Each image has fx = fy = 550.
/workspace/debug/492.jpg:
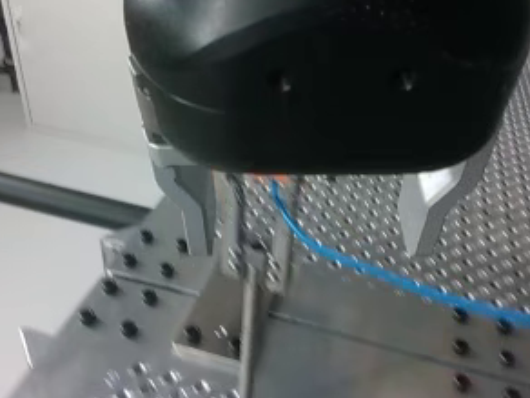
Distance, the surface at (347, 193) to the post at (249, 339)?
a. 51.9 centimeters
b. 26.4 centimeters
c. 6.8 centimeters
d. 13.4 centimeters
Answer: b. 26.4 centimeters
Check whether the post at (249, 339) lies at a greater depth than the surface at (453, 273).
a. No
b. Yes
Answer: a. No
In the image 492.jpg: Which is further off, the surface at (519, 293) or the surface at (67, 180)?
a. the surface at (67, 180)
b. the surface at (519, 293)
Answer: a. the surface at (67, 180)
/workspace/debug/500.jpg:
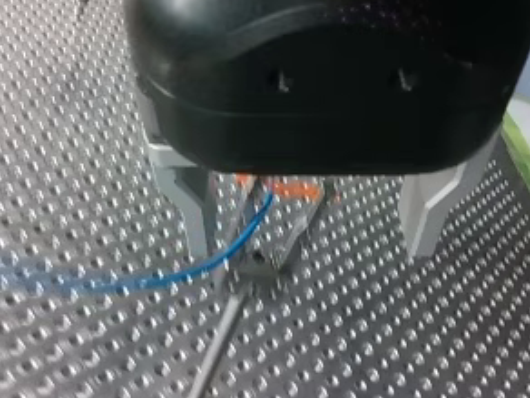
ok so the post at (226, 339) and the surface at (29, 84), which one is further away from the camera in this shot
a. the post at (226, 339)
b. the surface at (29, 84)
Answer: b. the surface at (29, 84)
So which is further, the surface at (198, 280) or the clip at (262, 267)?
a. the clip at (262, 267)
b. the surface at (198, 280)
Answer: b. the surface at (198, 280)
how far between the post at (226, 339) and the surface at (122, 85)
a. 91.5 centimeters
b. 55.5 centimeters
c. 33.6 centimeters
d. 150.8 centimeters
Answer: c. 33.6 centimeters
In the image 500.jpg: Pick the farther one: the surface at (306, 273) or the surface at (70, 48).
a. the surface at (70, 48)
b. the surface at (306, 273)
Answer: a. the surface at (70, 48)
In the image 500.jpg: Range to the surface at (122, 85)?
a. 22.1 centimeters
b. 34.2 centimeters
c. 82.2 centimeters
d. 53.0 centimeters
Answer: d. 53.0 centimeters
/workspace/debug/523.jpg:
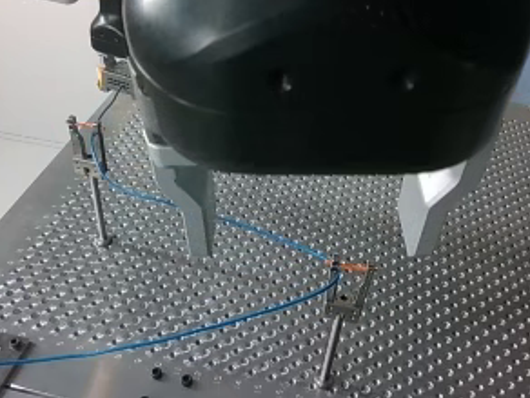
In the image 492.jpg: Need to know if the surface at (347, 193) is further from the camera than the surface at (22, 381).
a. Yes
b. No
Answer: a. Yes
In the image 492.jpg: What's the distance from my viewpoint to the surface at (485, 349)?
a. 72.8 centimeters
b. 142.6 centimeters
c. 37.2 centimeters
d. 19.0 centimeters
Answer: c. 37.2 centimeters
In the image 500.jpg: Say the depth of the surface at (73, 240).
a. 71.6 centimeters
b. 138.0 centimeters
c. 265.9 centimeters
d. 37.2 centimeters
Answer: d. 37.2 centimeters
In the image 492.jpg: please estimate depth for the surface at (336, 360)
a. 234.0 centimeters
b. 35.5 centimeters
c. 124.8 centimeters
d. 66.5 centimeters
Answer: b. 35.5 centimeters
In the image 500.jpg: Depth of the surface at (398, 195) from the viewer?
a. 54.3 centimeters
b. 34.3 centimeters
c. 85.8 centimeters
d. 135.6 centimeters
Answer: a. 54.3 centimeters
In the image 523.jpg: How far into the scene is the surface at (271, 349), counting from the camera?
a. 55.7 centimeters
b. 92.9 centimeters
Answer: a. 55.7 centimeters
